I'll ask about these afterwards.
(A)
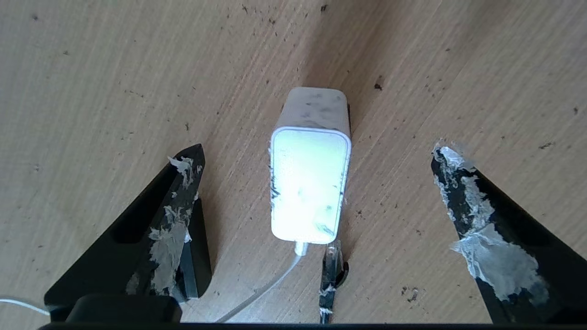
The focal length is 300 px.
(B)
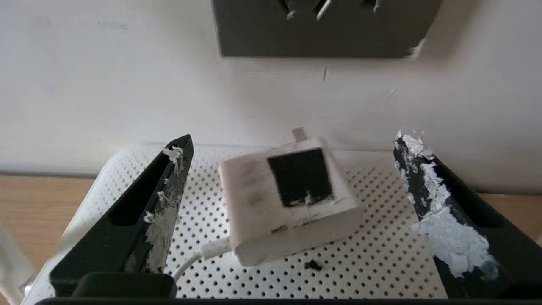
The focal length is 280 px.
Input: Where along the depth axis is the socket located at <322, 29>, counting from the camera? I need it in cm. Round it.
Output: 12
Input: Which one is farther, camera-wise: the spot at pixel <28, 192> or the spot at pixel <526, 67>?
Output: spot at pixel <28, 192>
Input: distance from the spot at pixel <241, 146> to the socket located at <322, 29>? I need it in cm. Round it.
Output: 9
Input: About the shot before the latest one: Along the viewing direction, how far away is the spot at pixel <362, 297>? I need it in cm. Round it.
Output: 19
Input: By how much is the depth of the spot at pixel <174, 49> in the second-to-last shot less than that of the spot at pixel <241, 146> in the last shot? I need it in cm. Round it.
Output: 3
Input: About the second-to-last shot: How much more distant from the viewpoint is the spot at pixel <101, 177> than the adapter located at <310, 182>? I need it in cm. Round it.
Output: 7
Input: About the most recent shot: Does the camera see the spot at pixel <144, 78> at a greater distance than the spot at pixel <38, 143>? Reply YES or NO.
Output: NO
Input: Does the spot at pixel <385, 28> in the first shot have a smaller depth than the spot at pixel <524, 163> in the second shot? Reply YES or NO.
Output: YES
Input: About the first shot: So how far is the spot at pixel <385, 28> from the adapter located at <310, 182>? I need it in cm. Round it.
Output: 9
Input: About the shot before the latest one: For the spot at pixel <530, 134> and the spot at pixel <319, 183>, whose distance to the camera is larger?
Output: spot at pixel <530, 134>
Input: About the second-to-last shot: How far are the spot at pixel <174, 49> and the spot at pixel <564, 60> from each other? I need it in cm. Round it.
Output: 20
